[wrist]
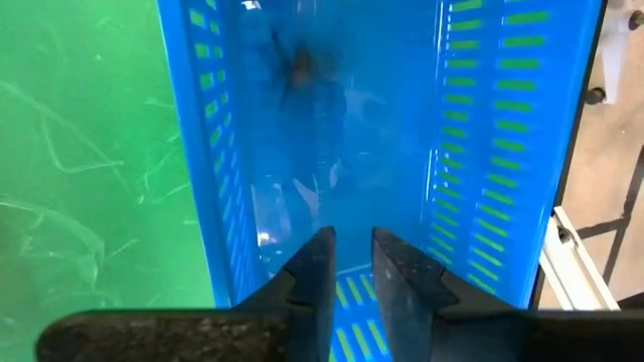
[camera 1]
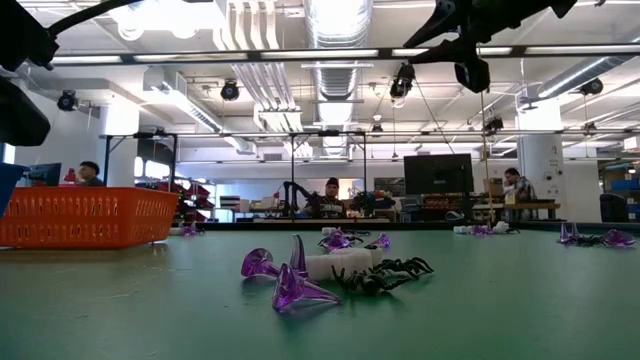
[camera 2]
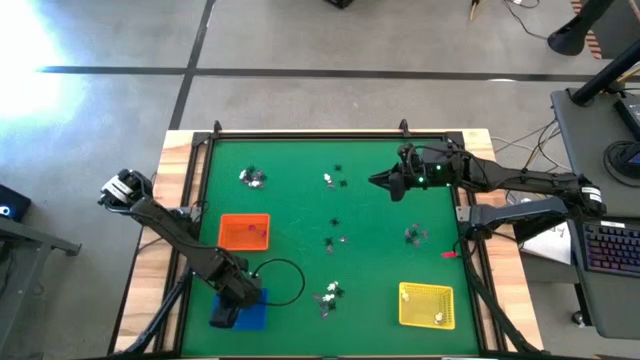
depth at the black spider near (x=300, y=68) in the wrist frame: 0.125 m
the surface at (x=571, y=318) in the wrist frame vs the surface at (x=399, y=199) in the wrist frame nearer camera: the surface at (x=571, y=318) in the wrist frame
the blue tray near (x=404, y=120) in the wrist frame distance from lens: 0.146 m
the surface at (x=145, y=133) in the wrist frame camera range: 0.118 m
